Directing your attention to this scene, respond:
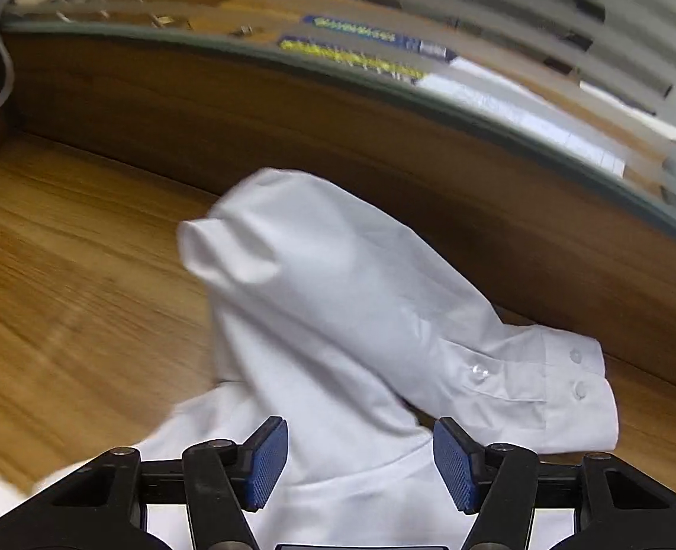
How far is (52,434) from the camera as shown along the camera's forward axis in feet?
0.732

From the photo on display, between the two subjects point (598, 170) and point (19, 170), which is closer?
point (598, 170)

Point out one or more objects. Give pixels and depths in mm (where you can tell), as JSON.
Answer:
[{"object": "white shirt", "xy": [332, 321]}, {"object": "wooden desk", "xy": [42, 274], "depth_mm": 287}, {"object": "buttoned cuff", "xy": [575, 386], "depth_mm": 245}]

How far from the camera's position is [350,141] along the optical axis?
0.274 metres

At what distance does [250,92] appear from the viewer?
27.2 cm

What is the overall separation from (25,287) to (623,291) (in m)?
0.439

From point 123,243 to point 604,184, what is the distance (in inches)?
13.15

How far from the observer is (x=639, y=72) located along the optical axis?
185 millimetres

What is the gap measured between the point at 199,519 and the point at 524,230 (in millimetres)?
259

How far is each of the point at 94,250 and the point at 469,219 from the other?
0.276 meters

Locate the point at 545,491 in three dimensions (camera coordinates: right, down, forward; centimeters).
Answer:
(4.4, 4.6, 7.9)

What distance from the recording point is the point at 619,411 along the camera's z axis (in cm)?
27.9

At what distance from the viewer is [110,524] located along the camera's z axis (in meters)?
0.058

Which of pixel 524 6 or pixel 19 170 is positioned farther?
pixel 19 170

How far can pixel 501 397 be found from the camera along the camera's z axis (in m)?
0.240

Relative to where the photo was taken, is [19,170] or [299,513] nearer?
[299,513]

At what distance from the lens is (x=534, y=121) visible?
0.231 meters

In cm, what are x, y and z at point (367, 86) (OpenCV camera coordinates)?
(1.6, -11.1, 24.4)
